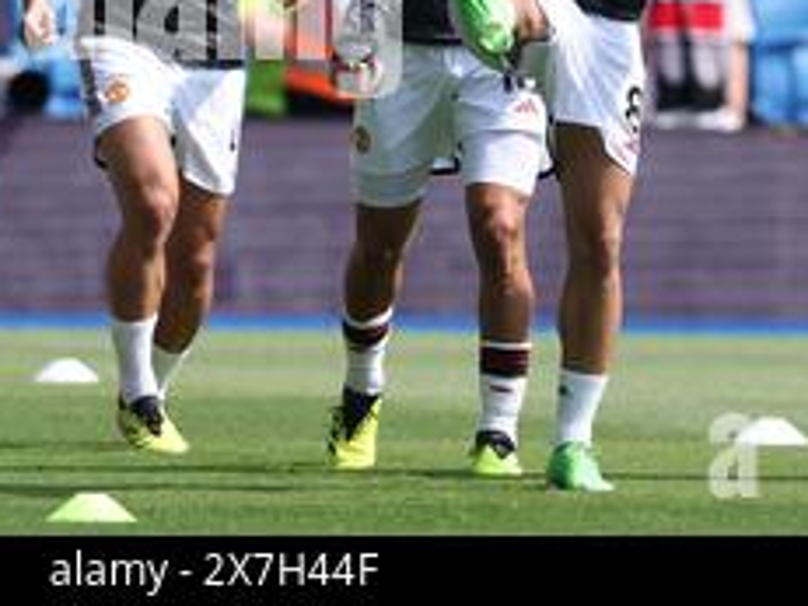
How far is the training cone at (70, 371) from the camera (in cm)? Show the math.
Edge pixels: (34, 375), (98, 375)
Actual span ≈ 24.6 cm
Span in pixels = 98 - 34 = 64 px
Focal length ≈ 3880 px
Depth = focal length × actual span / span in pixels = 3880 × 24.6 / 64 = 1491.4 cm
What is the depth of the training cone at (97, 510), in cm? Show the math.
Edge pixels: (47, 516), (135, 516)
Actual span ≈ 21.2 cm
Span in pixels = 135 - 47 = 88 px
Depth = focal length × actual span / span in pixels = 3880 × 21.2 / 88 = 934.7 cm
